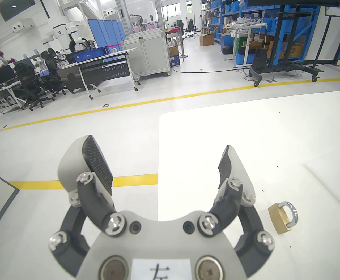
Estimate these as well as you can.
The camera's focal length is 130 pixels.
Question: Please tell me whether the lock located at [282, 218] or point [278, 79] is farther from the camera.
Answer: Farther: point [278, 79]

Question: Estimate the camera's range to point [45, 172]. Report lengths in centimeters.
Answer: Depth: 141.6 centimeters.

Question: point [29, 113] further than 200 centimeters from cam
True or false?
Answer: true

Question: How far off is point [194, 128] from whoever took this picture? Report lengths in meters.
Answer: 0.425 meters.

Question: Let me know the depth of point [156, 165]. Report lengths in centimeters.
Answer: Close to 119.8 centimeters.

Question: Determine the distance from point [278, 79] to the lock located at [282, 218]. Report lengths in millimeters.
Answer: Approximately 2675 millimeters.

